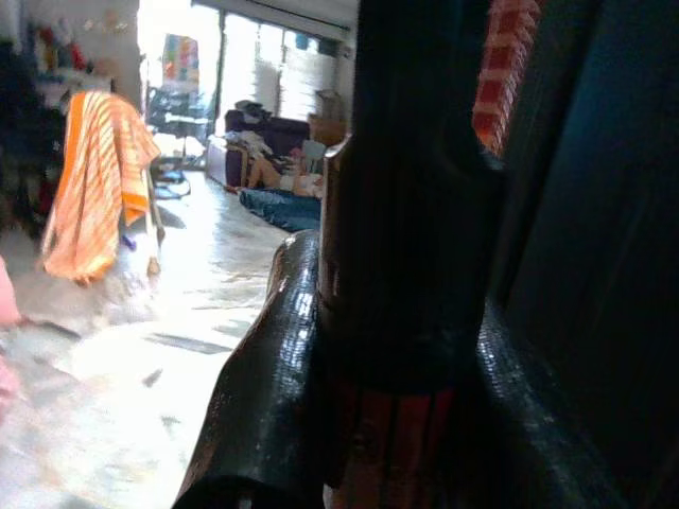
depth at the handle located at (393, 445): 6.0 centimetres
the surface at (421, 484) camera range: 6.3 centimetres
the surface at (317, 288) vs the surface at (532, 222) closest: The surface at (317, 288)
the surface at (417, 480) observed depth: 6.3 centimetres
the surface at (346, 459) or the surface at (547, 100) farther away: The surface at (547, 100)
the surface at (222, 378) camera depth: 6.0 centimetres
the handle located at (393, 445)–the surface at (222, 378) distance: 2.6 centimetres
